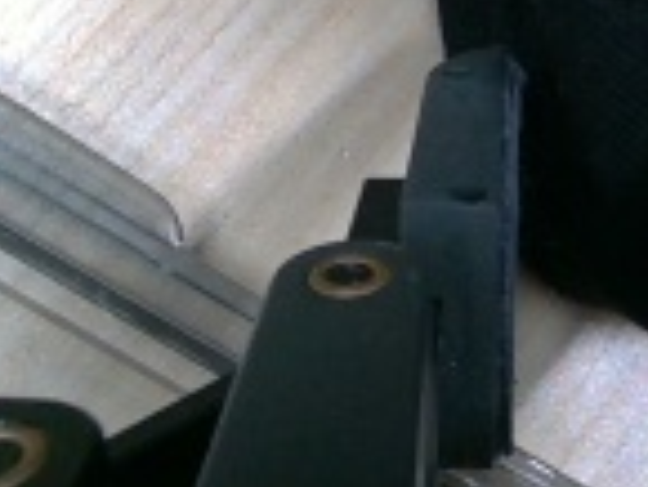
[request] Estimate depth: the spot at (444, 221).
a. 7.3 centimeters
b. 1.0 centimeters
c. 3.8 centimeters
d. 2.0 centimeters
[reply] a
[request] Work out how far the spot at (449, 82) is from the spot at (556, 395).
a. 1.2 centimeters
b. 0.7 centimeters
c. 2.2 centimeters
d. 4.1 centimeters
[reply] d
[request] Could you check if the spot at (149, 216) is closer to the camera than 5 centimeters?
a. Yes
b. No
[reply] b
